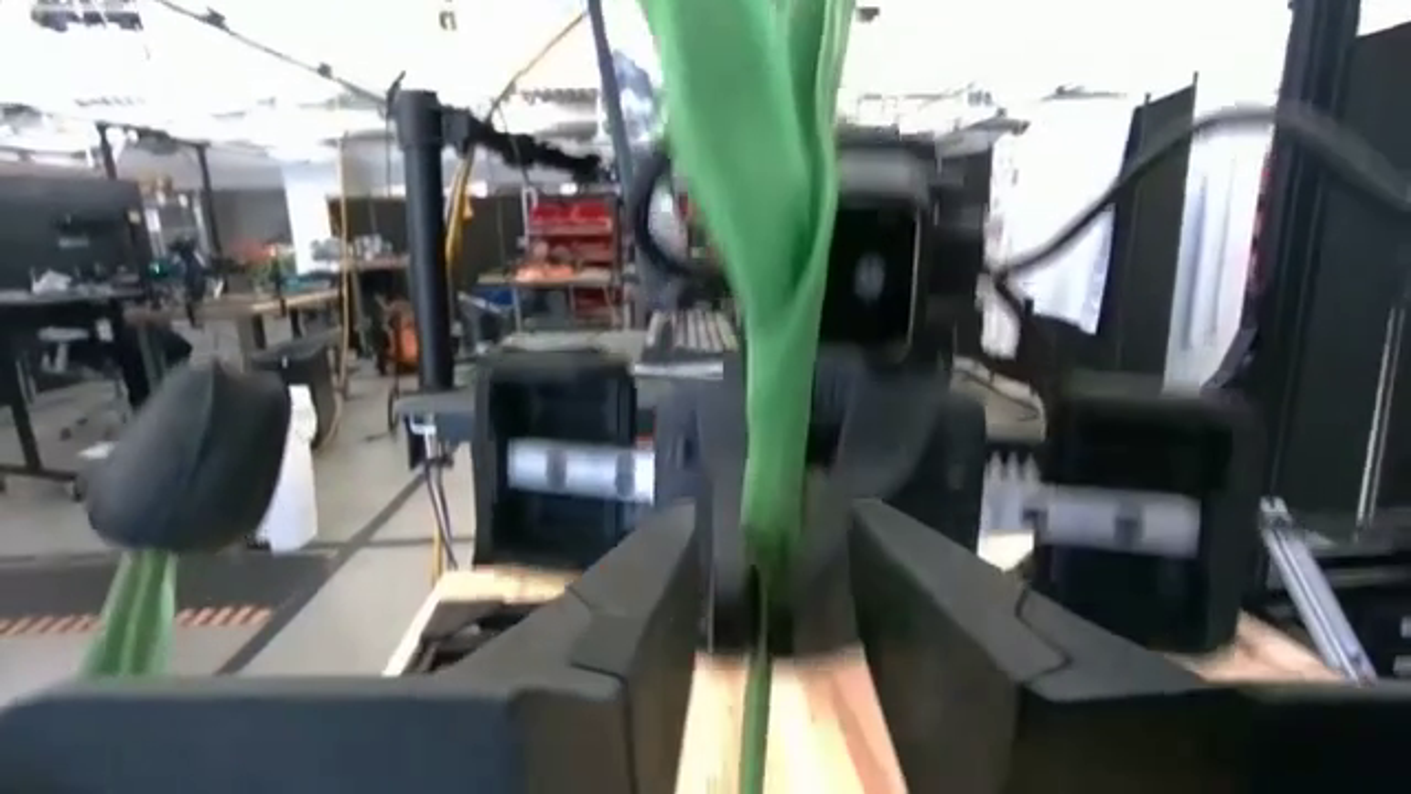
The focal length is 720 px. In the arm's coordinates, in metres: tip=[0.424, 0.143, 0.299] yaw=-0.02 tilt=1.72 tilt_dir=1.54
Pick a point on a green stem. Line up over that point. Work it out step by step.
Green stem: at (768, 440)
Where the gripper would land: (779, 559)
Error right in the picture ≈ -0.001 m
Error up in the picture ≈ 0.000 m
Picture right, in the arm's axes = (cos(yaw), sin(yaw)) = (cos(-0.02), sin(-0.02)) = (1.000, -0.020)
Picture up, in the arm's axes = (-sin(yaw), cos(yaw)) = (0.020, 1.000)
Move = error right * picture right + error up * picture up = -0.001 * (1.000, -0.020) + 0.000 * (0.020, 1.000) = (-0.001, 0.000) m
Goal = tip + move = (0.424, 0.143) + (-0.001, 0.000) = (0.423, 0.143) m
Distance to move = sqrt((-0.001)^2 + 0.000^2) = 0.001 m
Lined up to begin with (within 0.02 m)? 0.001 < 0.02, so yes
